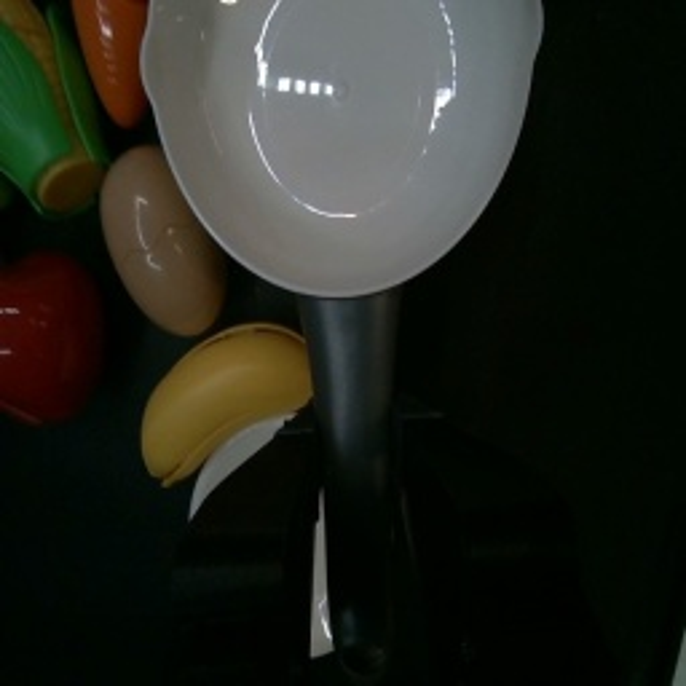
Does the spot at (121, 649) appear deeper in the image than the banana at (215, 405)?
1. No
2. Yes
2
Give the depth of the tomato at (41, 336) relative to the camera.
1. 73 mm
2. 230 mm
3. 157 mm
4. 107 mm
3
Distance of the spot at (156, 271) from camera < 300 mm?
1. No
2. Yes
2
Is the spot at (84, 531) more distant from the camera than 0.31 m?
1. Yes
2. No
2
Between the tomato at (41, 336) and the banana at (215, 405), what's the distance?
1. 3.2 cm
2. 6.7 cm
2
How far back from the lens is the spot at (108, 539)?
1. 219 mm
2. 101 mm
1
